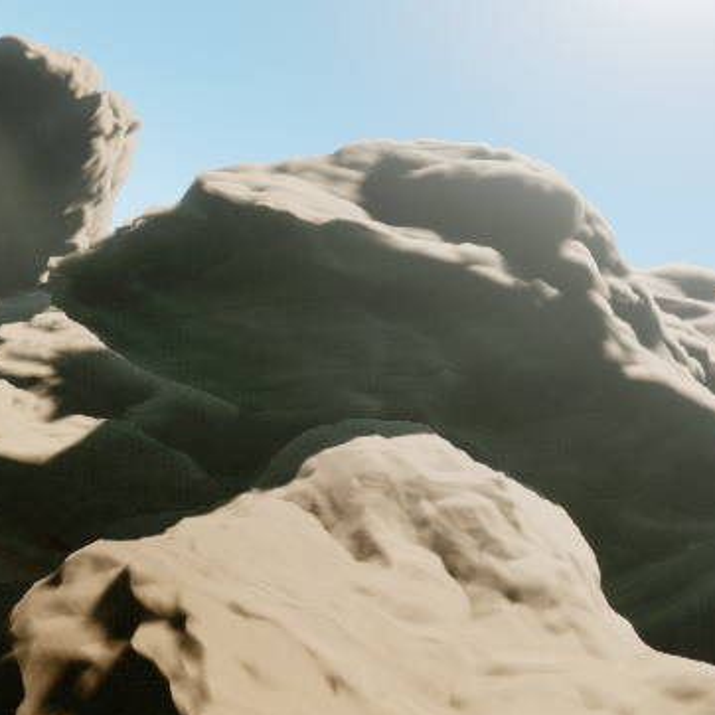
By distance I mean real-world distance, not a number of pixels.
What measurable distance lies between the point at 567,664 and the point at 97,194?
57.5m

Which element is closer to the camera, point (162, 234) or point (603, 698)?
point (603, 698)

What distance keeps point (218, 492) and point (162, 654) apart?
26192 millimetres

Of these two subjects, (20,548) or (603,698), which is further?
(20,548)

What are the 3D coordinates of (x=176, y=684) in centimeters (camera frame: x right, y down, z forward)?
(-204, 350, 745)

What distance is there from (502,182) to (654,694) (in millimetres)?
23720

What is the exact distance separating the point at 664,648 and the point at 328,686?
23.6 m

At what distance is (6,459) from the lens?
3400cm

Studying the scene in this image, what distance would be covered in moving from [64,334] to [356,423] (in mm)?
36645

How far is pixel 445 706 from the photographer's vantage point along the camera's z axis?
348 inches

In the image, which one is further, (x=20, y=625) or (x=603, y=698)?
(x=603, y=698)

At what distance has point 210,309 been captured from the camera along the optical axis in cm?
2224

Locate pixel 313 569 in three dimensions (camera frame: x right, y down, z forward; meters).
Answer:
(-0.78, 3.23, 10.68)

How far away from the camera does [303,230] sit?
20.2 metres

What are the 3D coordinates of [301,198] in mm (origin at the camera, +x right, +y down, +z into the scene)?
(-2035, -5733, 21878)

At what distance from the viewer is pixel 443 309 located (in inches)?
926

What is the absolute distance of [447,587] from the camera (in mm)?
11314

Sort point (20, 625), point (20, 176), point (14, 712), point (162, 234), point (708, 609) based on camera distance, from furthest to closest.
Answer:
point (20, 176)
point (708, 609)
point (162, 234)
point (20, 625)
point (14, 712)

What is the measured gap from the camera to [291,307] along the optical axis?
22.6m

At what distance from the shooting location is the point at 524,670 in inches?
374

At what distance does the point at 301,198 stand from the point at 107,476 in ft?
66.5

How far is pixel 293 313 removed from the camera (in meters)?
23.0

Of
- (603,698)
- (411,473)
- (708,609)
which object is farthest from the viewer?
(708,609)
